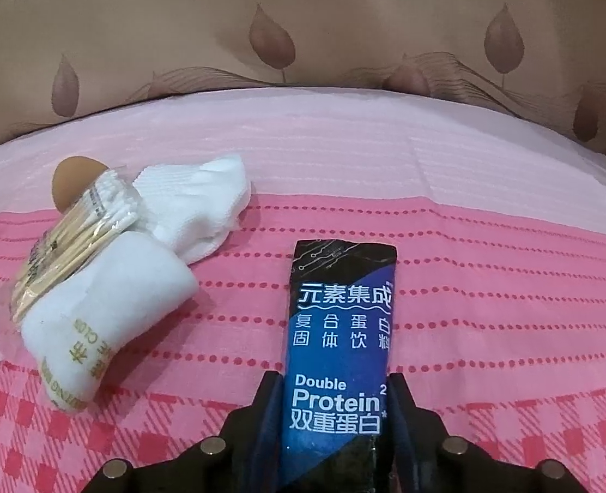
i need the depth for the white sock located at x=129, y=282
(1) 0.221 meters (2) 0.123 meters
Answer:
(2)
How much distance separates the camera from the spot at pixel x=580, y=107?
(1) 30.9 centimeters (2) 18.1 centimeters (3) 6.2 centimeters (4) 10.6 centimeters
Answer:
(1)
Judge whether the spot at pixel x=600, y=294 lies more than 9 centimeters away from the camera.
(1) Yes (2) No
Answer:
(1)
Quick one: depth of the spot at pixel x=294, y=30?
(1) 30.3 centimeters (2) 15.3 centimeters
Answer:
(1)
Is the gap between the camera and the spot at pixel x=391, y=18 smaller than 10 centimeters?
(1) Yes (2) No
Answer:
(2)
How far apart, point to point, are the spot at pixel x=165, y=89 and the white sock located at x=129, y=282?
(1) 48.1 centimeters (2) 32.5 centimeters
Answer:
(2)
